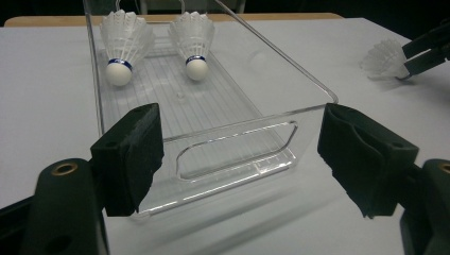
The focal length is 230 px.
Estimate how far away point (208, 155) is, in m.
0.208
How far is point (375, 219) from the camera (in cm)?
18.8
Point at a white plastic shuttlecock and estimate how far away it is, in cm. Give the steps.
Location: (191, 30)
Opposite edges: (178, 52), (212, 37)
Span in pixels = sqrt((212 - 178)^2 + (52 - 37)^2) = 37 px
Real span ≈ 4.8 cm
Distance from the camera = focal length * real span / span in pixels = 230 * 4.8 / 37 = 29.8 cm
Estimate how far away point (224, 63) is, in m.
0.336
